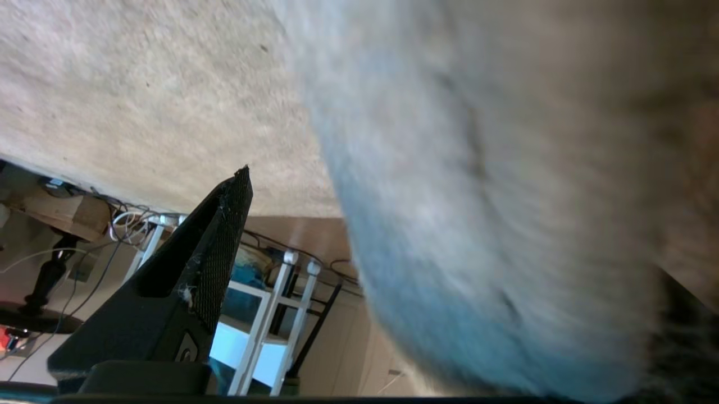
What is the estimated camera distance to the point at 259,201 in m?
0.607

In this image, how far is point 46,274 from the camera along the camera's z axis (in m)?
1.579

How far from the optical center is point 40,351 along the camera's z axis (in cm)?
159.1

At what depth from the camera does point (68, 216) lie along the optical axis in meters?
1.241

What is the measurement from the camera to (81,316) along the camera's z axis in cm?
166.8

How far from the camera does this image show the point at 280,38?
0.203 m

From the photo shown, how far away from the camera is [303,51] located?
0.200m

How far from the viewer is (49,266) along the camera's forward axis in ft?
5.209
